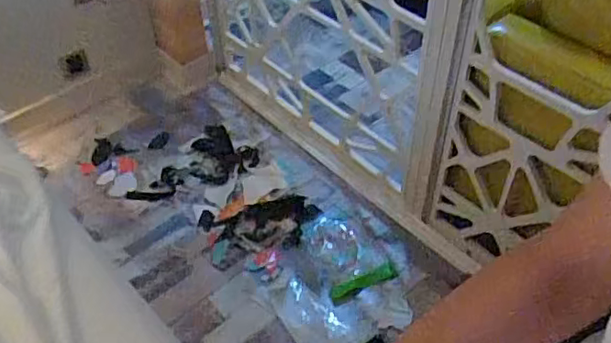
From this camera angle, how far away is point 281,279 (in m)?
1.58

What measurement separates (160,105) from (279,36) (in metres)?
0.49

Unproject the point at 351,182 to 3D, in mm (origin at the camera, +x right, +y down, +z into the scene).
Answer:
(141, 35, 1818)

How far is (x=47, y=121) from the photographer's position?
1923 millimetres

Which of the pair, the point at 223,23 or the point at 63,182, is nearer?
the point at 63,182

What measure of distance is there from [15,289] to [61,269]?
0.09 meters

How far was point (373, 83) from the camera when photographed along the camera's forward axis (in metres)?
2.19

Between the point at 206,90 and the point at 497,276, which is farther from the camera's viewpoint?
the point at 206,90

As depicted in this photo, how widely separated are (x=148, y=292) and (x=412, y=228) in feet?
2.43

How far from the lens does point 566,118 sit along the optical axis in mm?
1130

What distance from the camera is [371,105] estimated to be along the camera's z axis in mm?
1989

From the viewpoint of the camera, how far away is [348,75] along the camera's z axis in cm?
219.1

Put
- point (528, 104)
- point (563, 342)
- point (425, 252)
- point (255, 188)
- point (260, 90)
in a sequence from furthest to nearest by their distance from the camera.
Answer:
point (260, 90) → point (255, 188) → point (425, 252) → point (528, 104) → point (563, 342)

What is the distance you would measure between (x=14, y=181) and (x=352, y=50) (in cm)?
127.9

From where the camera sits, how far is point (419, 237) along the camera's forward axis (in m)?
1.67

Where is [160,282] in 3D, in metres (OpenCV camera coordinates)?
(-0.381, 0.290, 1.569)

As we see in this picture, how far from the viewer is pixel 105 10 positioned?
196.0 centimetres

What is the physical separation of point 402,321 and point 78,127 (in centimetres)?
121.7

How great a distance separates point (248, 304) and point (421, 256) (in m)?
0.48

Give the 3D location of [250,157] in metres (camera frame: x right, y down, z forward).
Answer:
(-0.172, -0.045, 1.888)

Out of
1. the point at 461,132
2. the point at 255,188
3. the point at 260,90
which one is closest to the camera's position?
the point at 461,132

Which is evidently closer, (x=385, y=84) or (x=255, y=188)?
(x=255, y=188)

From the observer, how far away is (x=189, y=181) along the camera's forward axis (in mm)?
1827
